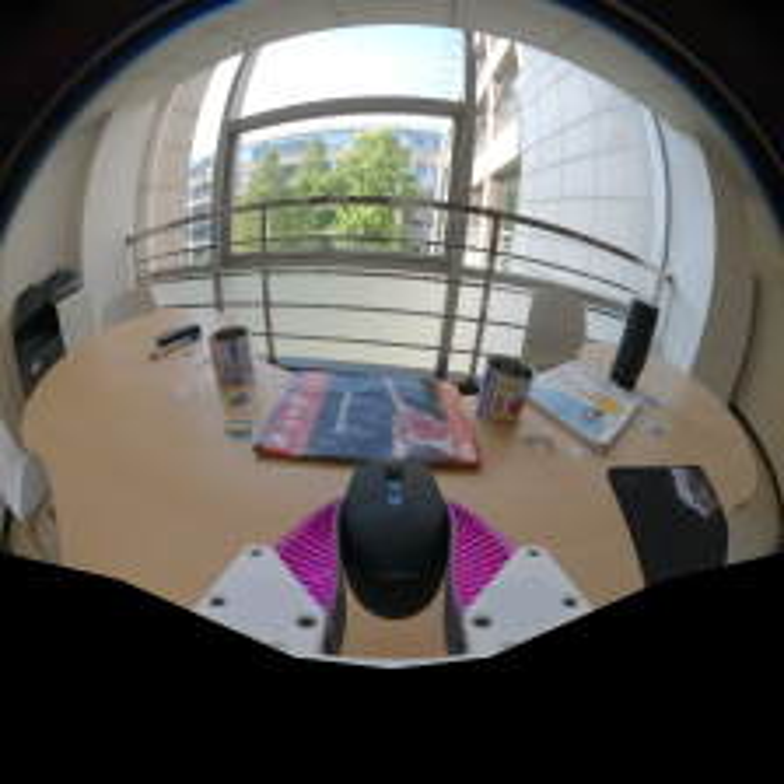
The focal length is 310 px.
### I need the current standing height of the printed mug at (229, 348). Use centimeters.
8cm

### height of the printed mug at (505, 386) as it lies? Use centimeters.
8cm

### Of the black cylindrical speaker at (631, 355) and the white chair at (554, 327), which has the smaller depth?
the black cylindrical speaker

